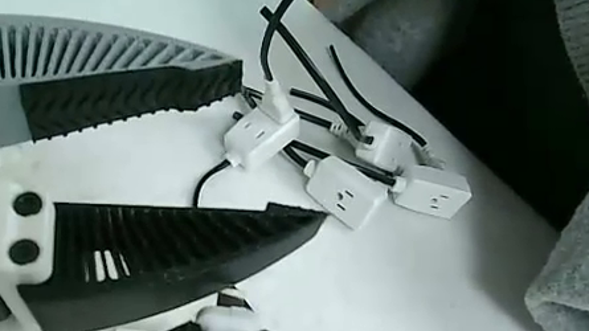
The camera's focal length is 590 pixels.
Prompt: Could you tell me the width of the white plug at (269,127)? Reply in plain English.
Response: 3.2 centimetres

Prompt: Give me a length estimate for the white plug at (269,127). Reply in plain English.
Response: Roughly 5.3 centimetres at its longest.

